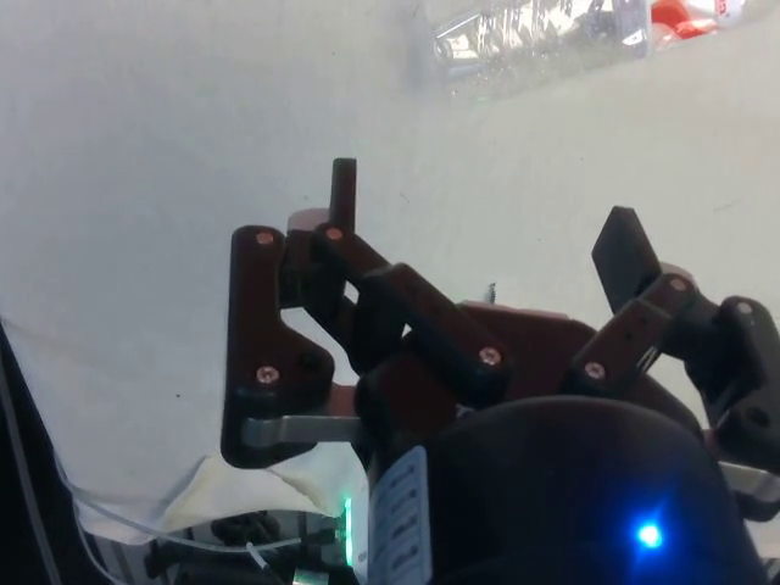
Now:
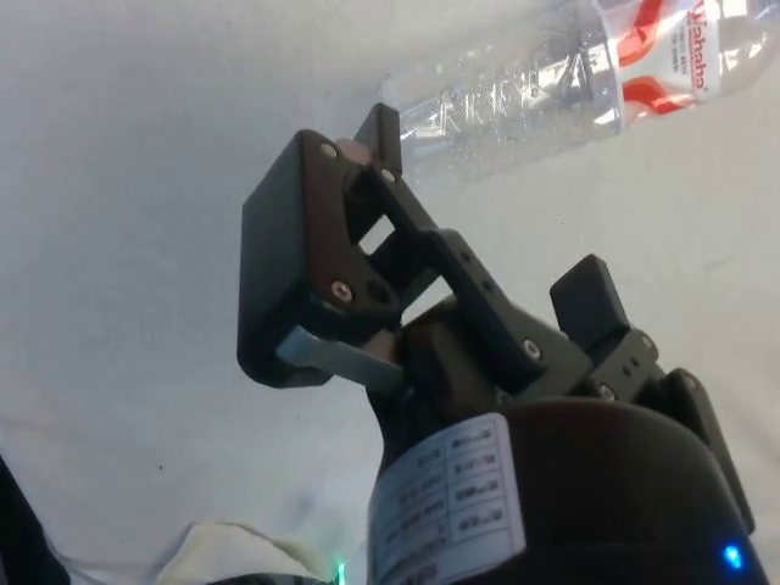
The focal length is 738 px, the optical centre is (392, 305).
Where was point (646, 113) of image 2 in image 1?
[671, 37]
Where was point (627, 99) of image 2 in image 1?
[654, 21]
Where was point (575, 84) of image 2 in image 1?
[606, 8]
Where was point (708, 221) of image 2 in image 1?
[718, 162]
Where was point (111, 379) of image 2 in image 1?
[138, 300]
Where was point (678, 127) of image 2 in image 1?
[695, 65]
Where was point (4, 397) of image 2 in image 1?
[32, 314]
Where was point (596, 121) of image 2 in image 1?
[625, 41]
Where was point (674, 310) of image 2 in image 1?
[681, 253]
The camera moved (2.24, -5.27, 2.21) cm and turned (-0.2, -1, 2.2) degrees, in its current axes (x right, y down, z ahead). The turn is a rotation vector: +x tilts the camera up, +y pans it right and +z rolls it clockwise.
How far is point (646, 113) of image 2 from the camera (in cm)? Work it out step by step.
Match in image 1: (671, 37)
Lens distortion: small
Corrected for the turn = (671, 37) rotated by (0.2, 1, -2.2) degrees = (676, 21)
Shift in y = 21 - 113 = -92 px
Pixels from centre = 21 - 305 = -284 px
Depth = (focal length × move down - pixels from centre × move ahead) / shift = (738 × (-5.27) - (-284) × 2.21) / (-92) = (-3889.26 - (-627.64)) / (-92) = -3261.62 / (-92) = 35.5 cm
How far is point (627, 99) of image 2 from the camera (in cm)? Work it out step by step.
Match in image 1: (654, 21)
Lens distortion: small
Corrected for the turn = (654, 21) rotated by (0.2, 1, -2.2) degrees = (658, 6)
Shift in y = 6 - 99 = -93 px
Pixels from centre = 6 - 305 = -299 px
Depth = (focal length × move down - pixels from centre × move ahead) / shift = (738 × (-5.27) - (-299) × 2.21) / (-93) = (-3889.26 - (-660.79)) / (-93) = -3228.47 / (-93) = 34.7 cm
